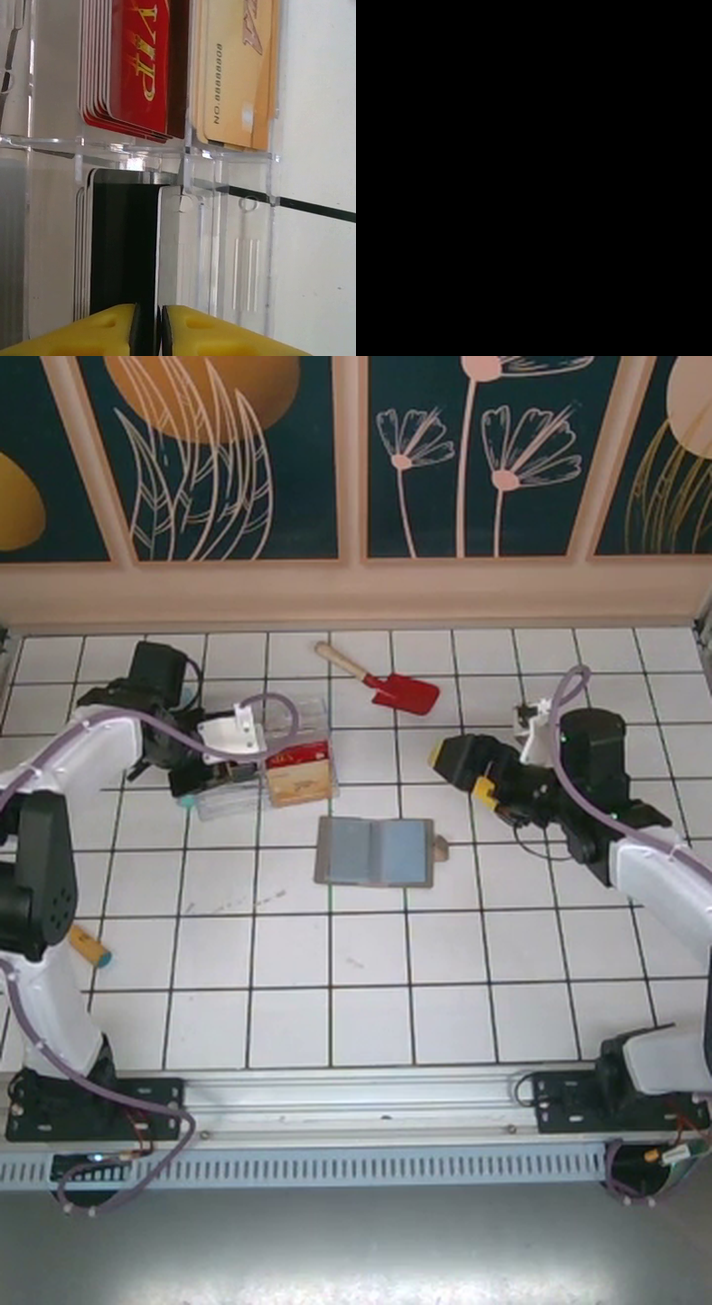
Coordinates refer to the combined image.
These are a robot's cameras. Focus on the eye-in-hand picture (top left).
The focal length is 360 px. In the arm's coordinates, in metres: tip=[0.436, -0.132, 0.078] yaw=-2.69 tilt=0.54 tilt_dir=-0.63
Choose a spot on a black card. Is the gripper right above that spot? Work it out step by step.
Black card: at (122, 245)
Going straight down, the gripper lands at: (152, 322)
Error right in the image ≈ -0.007 m
Error up in the image ≈ 0.021 m
Image right, in the arm's axes = (cos(yaw), sin(yaw)) = (cos(-2.69), sin(-2.69)) = (-0.900, -0.436)
Image up, in the arm's axes = (-sin(yaw), cos(yaw)) = (0.436, -0.900)
Move = error right × image right + error up × image up = -0.007 × (-0.900, -0.436) + 0.021 × (0.436, -0.900) = (0.015, -0.016) m
Target = tip + move = (0.436, -0.132) + (0.015, -0.016) = (0.451, -0.148) m
Length of the move = √(0.015² + (-0.016)²) = 0.022 m
Lined up (within 0.02 m)? 0.022 ≥ 0.02, so no
